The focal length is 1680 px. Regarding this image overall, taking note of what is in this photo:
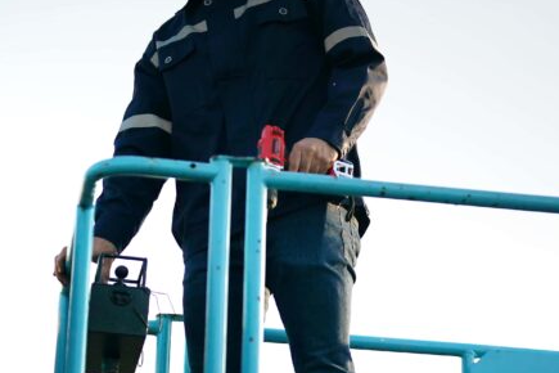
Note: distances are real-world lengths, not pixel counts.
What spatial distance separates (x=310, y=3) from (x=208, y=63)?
0.38 meters

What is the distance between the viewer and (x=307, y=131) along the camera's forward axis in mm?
5294

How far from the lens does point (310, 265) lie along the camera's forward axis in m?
4.91

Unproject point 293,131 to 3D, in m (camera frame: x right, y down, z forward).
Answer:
(0.04, -0.17, 5.31)

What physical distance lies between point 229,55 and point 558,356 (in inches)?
60.7

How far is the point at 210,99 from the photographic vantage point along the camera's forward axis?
5432 millimetres

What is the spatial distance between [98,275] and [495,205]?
1.46 metres

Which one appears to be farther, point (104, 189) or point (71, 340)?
point (104, 189)

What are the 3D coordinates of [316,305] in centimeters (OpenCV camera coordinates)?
(11, 35, 488)

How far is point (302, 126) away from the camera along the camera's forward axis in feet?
17.4

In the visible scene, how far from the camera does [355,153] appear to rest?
5.36 metres

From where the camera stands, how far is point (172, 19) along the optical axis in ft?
18.7

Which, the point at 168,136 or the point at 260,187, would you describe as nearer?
the point at 260,187

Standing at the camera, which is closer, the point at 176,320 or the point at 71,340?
the point at 71,340

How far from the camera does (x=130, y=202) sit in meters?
5.61

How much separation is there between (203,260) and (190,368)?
378 mm

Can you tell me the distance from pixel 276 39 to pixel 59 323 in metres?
1.12

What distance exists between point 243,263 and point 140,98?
43.8 inches

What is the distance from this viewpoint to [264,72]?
5344 millimetres

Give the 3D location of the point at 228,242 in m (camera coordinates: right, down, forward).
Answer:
(-0.13, 0.14, 4.35)

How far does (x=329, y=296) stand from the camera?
16.1 ft
